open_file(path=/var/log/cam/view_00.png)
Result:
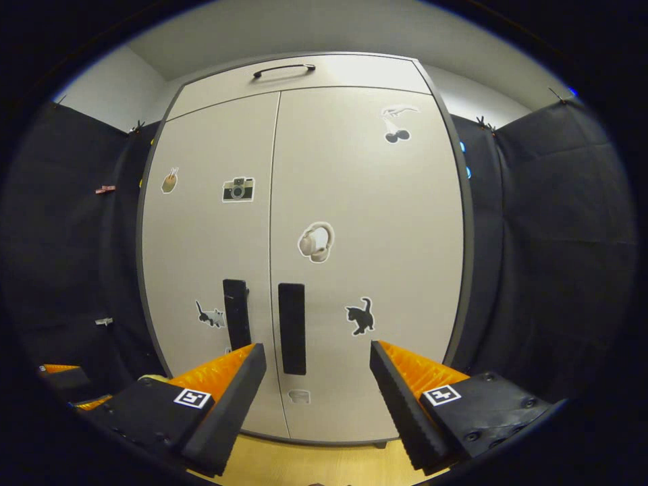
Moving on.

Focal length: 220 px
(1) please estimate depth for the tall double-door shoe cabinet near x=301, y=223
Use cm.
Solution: Somewhere near 27.6 centimeters.
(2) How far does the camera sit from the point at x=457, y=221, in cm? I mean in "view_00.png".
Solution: I'd say 25.4 centimeters.
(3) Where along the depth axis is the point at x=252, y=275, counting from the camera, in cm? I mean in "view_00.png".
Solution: 28.8 centimeters from the camera.
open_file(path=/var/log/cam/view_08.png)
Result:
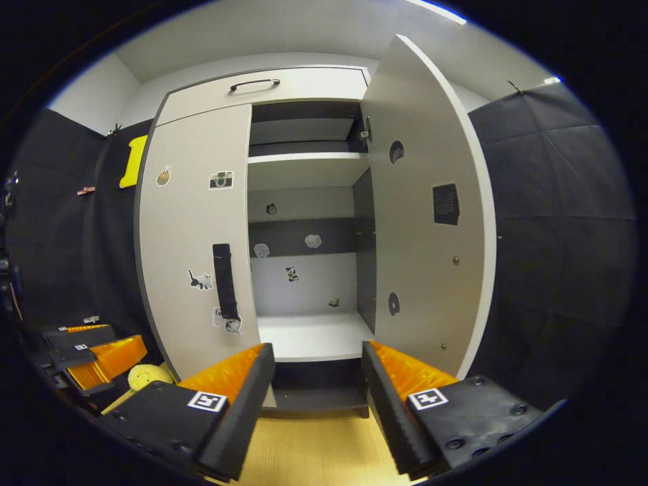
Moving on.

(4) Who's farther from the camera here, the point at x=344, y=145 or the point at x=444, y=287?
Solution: The point at x=344, y=145, it's more distant.
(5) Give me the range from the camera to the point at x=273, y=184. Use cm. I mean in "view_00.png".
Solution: The camera is 28.2 centimeters from the point at x=273, y=184.
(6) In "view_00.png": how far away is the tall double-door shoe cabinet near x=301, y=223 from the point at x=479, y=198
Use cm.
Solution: Straight line: 70.3 centimeters.
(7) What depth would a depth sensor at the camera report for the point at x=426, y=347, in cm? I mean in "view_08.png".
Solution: The depth is 19.3 centimeters.
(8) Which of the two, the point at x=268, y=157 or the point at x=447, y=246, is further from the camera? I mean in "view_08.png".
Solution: The point at x=268, y=157 is further.
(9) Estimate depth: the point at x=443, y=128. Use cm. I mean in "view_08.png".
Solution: About 14.5 centimeters from the camera.
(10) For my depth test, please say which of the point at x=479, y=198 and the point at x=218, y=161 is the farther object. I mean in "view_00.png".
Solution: Looks like the point at x=479, y=198.
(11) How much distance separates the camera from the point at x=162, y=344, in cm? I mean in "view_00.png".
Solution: 31.7 centimeters, roughly.
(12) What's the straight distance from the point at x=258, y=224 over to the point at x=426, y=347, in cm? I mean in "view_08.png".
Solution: Around 55.0 centimeters.
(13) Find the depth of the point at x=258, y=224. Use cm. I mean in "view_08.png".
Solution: Estimated at 61.0 centimeters.
